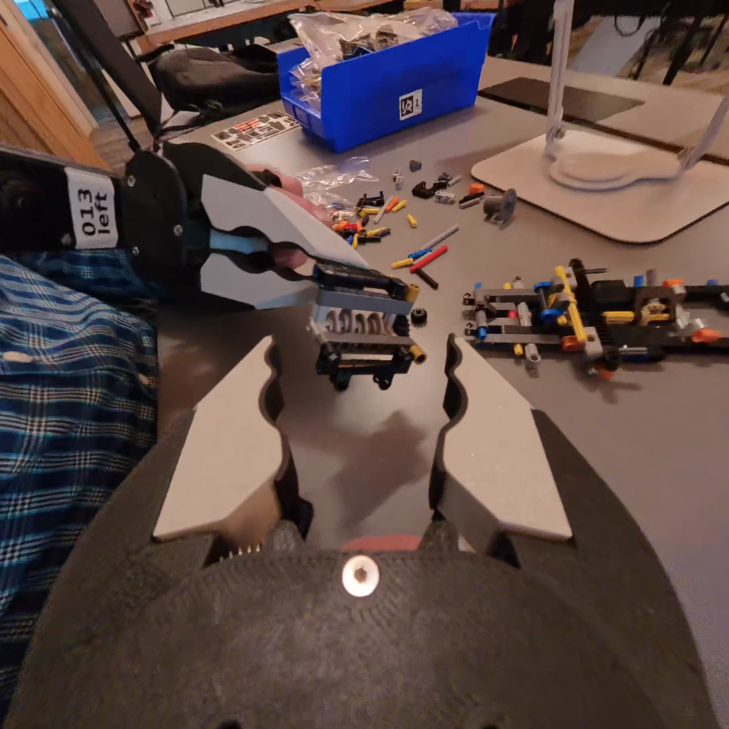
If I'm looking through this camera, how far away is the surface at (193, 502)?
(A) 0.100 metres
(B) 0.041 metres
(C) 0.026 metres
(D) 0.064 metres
D
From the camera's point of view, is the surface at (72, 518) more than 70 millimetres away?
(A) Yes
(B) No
A
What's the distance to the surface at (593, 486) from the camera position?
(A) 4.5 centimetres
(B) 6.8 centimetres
B
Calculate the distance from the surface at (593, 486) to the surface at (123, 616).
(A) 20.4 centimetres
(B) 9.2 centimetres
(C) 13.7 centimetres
B
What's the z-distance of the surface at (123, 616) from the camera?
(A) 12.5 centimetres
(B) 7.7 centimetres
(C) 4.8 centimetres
C
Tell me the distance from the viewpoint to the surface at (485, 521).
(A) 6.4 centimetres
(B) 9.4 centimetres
A
